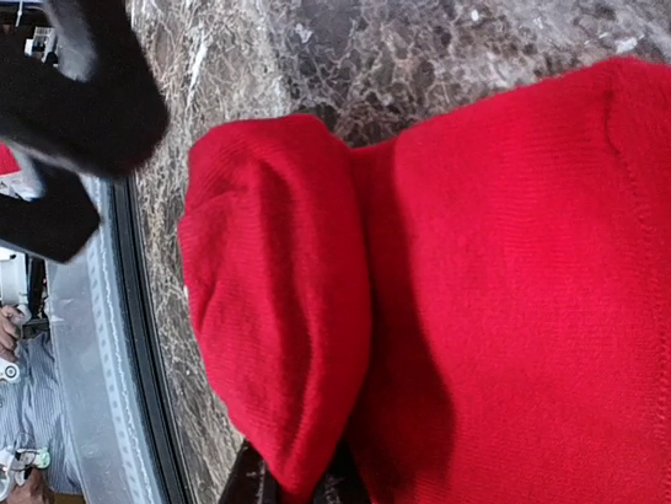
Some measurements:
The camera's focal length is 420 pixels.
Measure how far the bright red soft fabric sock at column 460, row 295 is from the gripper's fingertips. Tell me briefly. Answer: Around 43 mm to the bright red soft fabric sock.
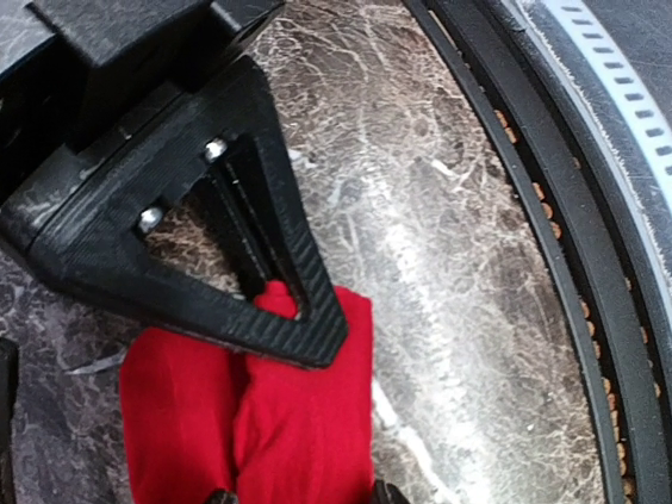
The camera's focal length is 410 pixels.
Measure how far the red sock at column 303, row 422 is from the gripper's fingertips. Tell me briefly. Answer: Around 21 mm to the red sock at column 303, row 422.
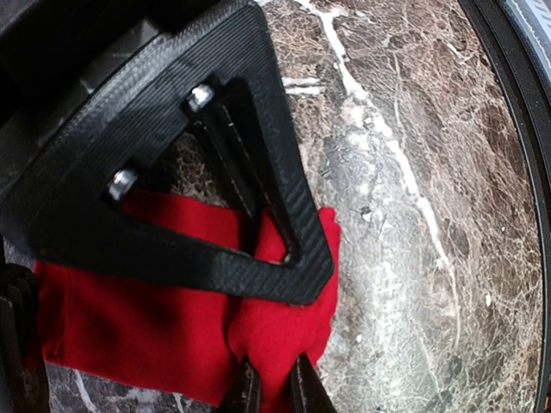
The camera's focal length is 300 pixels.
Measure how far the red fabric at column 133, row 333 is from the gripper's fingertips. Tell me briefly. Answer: Around 55 mm to the red fabric.
